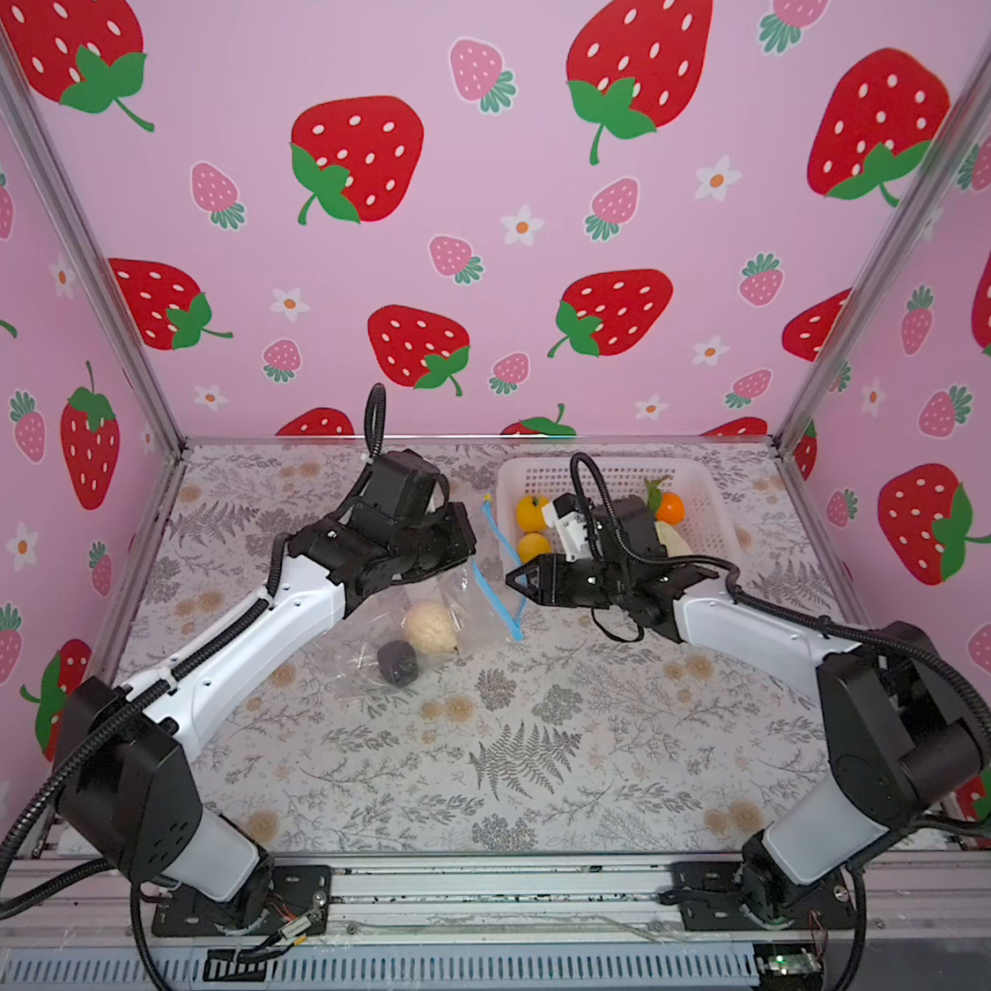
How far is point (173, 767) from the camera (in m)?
0.423
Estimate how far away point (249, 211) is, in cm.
94.0
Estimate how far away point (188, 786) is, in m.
0.450
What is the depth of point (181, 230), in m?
0.953
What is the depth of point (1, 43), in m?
0.757
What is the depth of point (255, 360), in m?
1.134
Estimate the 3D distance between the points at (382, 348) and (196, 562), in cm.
47.9
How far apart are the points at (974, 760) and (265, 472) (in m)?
1.053
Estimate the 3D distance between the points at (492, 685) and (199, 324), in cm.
76.2
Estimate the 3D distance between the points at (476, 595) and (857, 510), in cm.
65.2
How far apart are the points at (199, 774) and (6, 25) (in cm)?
95.1
